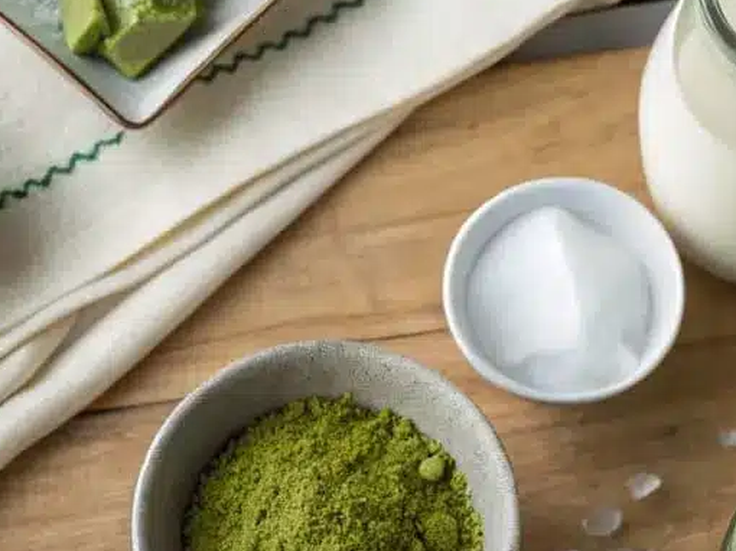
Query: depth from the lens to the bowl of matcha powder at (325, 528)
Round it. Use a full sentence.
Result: The camera sees the bowl of matcha powder at (325, 528) at a depth of 65 centimeters.
